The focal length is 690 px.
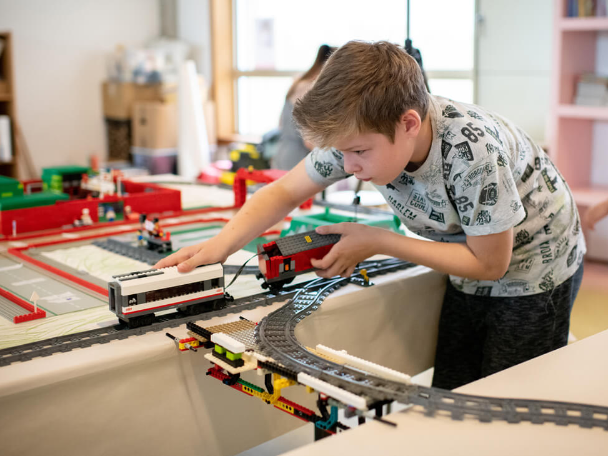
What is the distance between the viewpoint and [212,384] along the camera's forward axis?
1.21 m

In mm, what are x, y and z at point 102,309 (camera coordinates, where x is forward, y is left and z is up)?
(1294, 373, -151)

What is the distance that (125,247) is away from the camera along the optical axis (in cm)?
174

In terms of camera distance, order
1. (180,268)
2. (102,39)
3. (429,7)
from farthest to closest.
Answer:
1. (102,39)
2. (429,7)
3. (180,268)

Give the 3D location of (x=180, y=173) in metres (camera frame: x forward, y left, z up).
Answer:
(5.23, 0.92, 0.41)

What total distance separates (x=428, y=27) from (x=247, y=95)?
1.87m

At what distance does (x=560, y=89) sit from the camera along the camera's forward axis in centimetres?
365

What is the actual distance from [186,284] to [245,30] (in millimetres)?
4817

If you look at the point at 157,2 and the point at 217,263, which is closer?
the point at 217,263

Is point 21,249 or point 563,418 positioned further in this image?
point 21,249

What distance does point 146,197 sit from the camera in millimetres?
2149

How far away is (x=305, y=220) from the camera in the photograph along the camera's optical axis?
1.81 metres

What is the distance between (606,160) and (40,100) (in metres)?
4.02

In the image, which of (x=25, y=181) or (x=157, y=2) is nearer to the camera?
(x=25, y=181)

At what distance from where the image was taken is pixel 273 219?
1434mm

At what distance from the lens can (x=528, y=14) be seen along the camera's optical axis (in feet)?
12.9

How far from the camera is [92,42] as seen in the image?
5.49 m

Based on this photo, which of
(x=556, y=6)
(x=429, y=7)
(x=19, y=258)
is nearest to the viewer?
(x=19, y=258)

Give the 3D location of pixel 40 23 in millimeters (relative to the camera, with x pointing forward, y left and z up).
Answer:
(5201, 1946, 1517)

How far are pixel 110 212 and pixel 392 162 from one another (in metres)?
1.19

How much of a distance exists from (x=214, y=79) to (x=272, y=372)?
5.00 meters

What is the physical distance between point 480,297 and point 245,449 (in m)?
0.57

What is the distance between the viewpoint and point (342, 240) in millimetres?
1316
